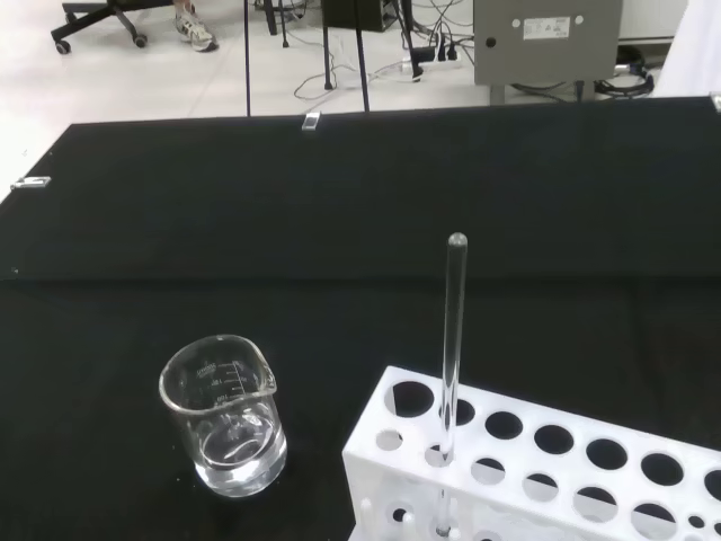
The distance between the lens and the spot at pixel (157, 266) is 0.700 m.
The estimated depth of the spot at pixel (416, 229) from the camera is 0.699 m.
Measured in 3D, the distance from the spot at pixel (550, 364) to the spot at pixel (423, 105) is 2.093 m.
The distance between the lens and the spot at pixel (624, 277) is 0.612 m.
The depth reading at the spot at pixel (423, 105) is 2.522 m.
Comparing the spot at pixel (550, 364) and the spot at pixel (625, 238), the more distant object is the spot at pixel (625, 238).
